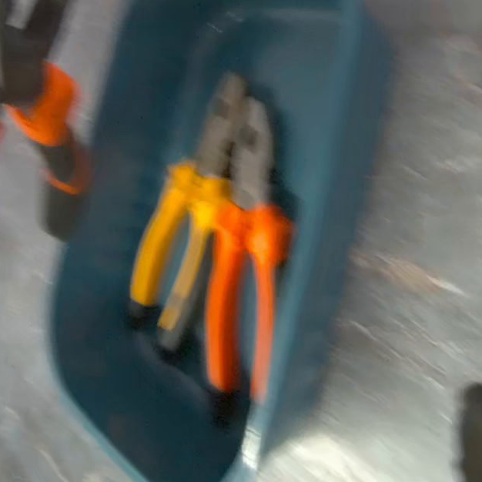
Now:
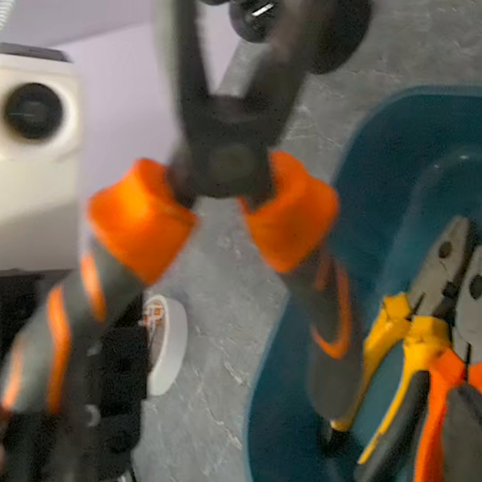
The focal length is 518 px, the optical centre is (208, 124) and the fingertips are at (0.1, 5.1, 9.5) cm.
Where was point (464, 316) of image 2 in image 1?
[243, 169]
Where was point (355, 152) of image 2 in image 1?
[131, 26]
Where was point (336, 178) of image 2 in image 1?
[113, 57]
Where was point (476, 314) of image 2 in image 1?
[253, 165]
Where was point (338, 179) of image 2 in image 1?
[116, 57]
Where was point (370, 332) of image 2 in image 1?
[159, 202]
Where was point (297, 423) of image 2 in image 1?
[102, 308]
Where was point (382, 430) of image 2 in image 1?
[180, 293]
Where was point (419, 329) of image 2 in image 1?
[204, 191]
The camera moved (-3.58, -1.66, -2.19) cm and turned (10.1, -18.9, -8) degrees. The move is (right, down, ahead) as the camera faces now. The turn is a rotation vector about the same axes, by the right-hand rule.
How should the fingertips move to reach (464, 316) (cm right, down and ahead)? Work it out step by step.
Same point in image 1: (243, 169)
Lens distortion: small
With the camera's turn undone = (243, 169) rotated by (-10.1, 18.9, 8) degrees = (415, 290)
Shift in x = 415 - 464 = -49 px
Pixels from centre = 415 - 208 = 207 px
Depth = (focal length × move right - pixels from centre × move ahead) / shift = (518 × (-3.58) - 207 × (-2.19)) / (-49) = (-1854.44 - (-453.33)) / (-49) = -1401.11 / (-49) = 28.6 cm
Right of the camera ≈ 14.1 cm
Down from the camera ≈ 9.9 cm
From the fingertips = (right, down, depth) - fingertips = (14.1, 9.9, 28.6) - (0.1, 5.1, 9.5) = (14.0, 4.8, 19.1) cm
Between the fingers? no
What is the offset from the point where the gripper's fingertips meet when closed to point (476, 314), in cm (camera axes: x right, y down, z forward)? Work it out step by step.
Same point in image 1: (253, 165)
Lens distortion: small
With the camera's turn undone = (253, 165) rotated by (-10.1, 18.9, 8) degrees = (428, 287)
Shift in x = 428 - 476 = -48 px
Pixels from centre = 428 - 208 = 220 px
Depth = (focal length × move right - pixels from centre × move ahead) / shift = (518 × (-3.58) - 220 × (-2.19)) / (-48) = (-1854.44 - (-481.8)) / (-48) = -1372.64 / (-48) = 28.6 cm
Right of the camera ≈ 14.8 cm
Down from the camera ≈ 9.8 cm
From the fingertips = (right, down, depth) - fingertips = (14.8, 9.8, 28.6) - (0.1, 5.1, 9.5) = (14.7, 4.7, 19.1) cm
Between the fingers? no
